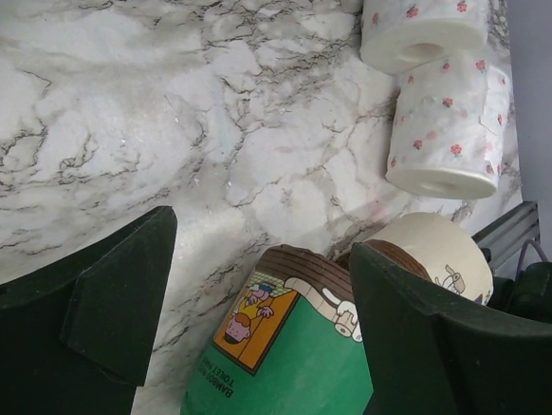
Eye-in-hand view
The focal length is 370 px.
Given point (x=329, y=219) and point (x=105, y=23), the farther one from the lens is point (x=329, y=219).
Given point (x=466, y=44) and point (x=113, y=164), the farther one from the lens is point (x=466, y=44).
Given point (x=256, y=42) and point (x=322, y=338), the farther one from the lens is point (x=256, y=42).
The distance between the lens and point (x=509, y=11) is 62.6 cm.
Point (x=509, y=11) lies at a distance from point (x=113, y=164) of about 70.6 cm.
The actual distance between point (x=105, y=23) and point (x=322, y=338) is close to 23.8 cm.
